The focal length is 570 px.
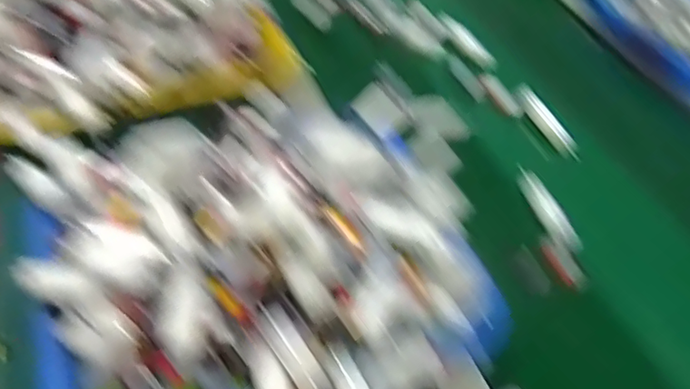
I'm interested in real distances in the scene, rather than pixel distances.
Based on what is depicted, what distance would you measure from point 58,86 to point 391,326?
402 millimetres

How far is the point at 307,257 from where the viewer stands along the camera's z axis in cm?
40.2

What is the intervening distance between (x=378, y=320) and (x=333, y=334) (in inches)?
1.28

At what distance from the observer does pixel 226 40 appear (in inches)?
25.81

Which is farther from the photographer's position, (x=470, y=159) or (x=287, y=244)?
(x=470, y=159)

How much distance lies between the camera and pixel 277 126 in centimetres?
51.0

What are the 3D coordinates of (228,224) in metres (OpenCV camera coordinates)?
(-0.082, 0.021, 0.405)

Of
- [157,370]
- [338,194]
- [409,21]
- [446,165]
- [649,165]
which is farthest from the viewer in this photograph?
[649,165]

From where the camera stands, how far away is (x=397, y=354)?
0.39 metres

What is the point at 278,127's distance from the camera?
50.9cm

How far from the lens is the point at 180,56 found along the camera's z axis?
0.59 metres

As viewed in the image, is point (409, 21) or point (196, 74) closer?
point (196, 74)

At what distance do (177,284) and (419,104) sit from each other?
357mm

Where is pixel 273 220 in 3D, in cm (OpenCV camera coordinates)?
(-5.0, 1.8, 40.5)

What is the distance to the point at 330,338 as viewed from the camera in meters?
0.39

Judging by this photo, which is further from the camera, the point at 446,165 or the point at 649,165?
the point at 649,165

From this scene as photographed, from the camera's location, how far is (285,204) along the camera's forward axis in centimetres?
40.7

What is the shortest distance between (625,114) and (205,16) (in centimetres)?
61.9

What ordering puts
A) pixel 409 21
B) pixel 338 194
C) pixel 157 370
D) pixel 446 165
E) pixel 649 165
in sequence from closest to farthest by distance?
pixel 157 370 < pixel 338 194 < pixel 446 165 < pixel 409 21 < pixel 649 165

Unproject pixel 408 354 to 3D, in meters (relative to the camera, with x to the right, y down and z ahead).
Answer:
(0.043, 0.109, 0.391)

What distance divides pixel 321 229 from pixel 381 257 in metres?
0.05

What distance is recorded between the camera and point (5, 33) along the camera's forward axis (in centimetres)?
59.3

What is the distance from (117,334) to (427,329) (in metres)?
0.21
